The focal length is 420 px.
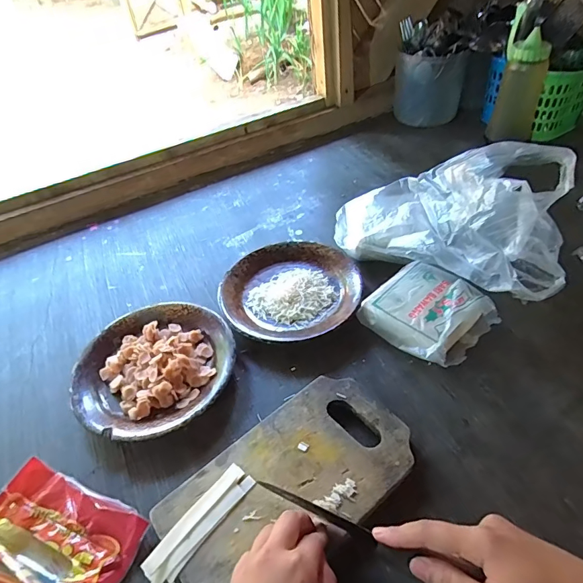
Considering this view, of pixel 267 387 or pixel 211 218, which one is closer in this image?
pixel 267 387

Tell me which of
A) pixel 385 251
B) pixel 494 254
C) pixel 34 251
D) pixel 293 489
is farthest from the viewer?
pixel 34 251

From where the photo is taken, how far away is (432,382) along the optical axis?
0.47 m

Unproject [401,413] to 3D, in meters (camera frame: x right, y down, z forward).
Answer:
(0.117, 0.129, 0.447)

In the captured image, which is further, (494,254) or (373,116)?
(373,116)

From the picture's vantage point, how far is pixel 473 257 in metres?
0.51

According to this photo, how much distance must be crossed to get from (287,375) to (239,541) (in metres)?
0.18

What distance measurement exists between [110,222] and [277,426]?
517mm

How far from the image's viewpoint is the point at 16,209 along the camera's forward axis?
721 mm

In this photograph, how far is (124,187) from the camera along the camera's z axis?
77.5cm

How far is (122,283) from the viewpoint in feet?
2.08

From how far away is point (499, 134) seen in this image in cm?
80.7

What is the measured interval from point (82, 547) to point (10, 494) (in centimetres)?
9.6

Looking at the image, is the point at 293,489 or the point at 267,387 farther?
the point at 267,387

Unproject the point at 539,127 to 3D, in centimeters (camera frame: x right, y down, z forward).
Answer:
(47.0, -31.0, 80.1)

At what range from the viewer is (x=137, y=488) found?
0.42 m

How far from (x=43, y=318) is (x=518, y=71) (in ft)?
2.80

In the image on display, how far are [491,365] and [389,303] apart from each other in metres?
0.13

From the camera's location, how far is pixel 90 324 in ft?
1.91

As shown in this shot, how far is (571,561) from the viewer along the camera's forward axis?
275 millimetres

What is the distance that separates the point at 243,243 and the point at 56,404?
0.34 meters

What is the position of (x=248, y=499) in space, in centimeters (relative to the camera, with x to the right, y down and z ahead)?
(-3.9, 18.9, 38.4)

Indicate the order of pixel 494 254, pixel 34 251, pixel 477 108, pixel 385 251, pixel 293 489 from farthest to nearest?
pixel 477 108 > pixel 34 251 > pixel 385 251 > pixel 494 254 > pixel 293 489
